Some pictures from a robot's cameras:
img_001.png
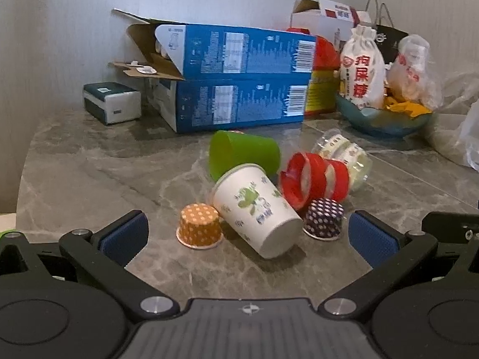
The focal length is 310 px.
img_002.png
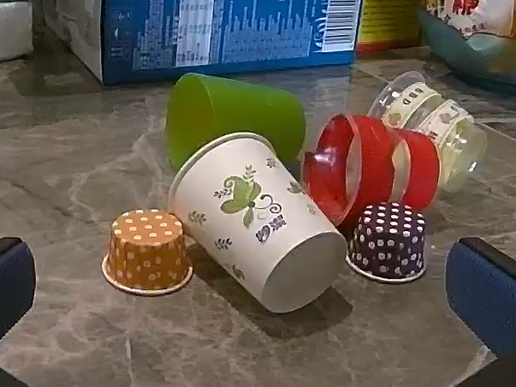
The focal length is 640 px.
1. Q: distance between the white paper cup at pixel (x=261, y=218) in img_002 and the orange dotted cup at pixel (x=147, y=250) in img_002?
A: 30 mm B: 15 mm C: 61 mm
C
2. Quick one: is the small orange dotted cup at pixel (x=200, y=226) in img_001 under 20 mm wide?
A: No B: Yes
A
